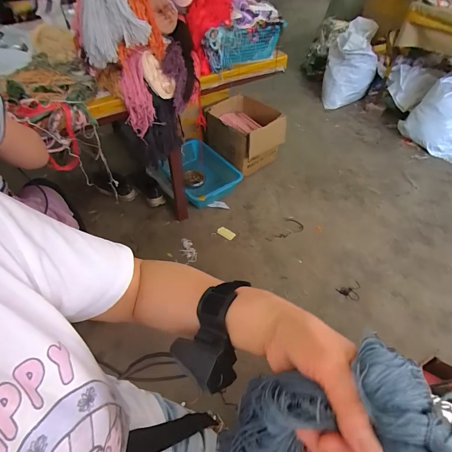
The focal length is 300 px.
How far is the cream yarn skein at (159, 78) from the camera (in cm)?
89.7
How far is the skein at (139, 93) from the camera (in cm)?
90.8
